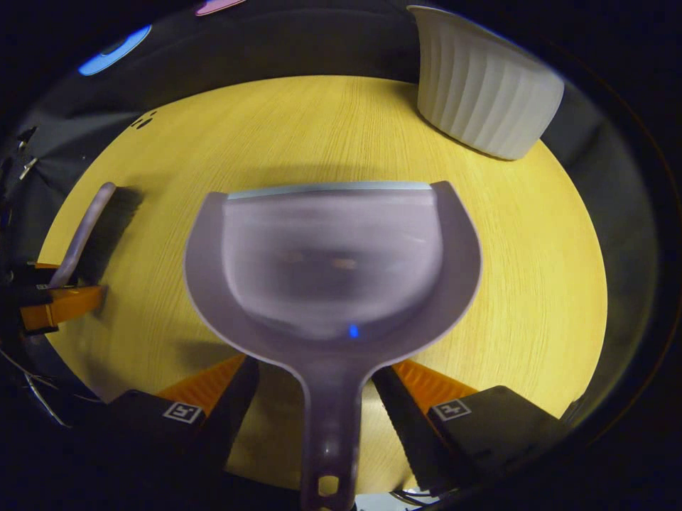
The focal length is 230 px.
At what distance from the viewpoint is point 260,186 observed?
0.209 meters

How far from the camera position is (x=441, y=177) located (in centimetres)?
22.4

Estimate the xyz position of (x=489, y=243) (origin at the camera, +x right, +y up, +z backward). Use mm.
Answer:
(150, 14, -194)

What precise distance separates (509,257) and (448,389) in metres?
0.171

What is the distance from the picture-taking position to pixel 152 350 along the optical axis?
0.139m

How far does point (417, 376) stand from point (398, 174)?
209mm

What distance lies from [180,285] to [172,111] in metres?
0.463

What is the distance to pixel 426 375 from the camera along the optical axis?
0.350ft

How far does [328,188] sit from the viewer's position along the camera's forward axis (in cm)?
16.9

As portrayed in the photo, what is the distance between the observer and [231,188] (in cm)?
20.8

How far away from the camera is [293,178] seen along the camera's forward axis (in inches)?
8.43

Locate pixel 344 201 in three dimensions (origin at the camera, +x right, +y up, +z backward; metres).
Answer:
(0.004, 0.047, -0.171)

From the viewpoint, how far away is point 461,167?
0.234m

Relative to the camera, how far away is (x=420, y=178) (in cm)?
22.2

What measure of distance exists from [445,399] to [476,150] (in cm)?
33.5

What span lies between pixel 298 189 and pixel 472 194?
189 millimetres

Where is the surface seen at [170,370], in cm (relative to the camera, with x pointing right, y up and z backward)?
(-14.7, -11.7, -13.4)

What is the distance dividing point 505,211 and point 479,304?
13.5 cm
